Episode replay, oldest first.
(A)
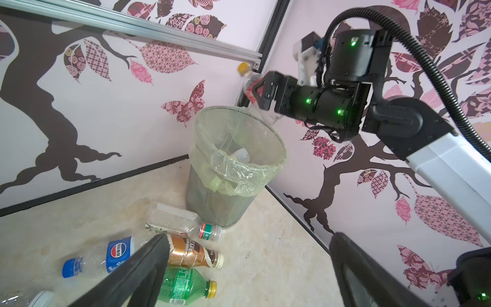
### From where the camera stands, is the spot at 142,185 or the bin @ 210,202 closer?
bin @ 210,202

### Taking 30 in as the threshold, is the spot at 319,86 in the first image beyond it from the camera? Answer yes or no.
no

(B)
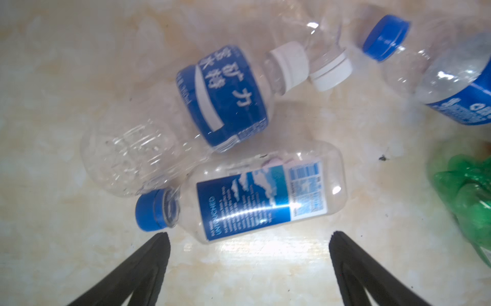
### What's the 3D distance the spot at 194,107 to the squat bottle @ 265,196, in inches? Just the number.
2.9

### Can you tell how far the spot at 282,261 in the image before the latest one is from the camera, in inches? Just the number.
21.4

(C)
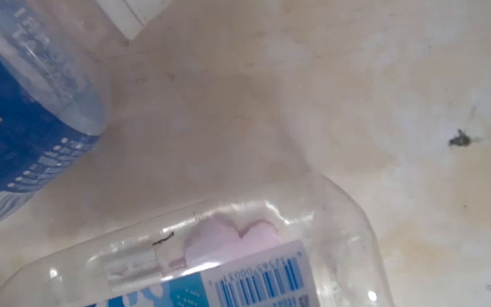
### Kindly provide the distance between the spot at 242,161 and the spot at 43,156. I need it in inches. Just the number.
3.1

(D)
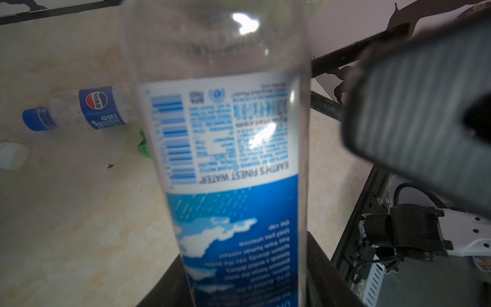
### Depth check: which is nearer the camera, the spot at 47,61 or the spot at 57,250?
spot at 57,250

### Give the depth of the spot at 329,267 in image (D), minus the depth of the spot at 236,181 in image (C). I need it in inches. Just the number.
-3.1

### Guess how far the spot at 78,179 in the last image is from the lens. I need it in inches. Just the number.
10.1

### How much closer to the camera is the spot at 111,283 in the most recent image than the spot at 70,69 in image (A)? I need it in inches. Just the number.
5.1

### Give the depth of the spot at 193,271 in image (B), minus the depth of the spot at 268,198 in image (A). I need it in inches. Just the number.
-21.3

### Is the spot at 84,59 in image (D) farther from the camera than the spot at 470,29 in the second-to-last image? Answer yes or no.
yes

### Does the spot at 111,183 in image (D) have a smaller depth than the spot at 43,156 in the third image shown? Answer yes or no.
no

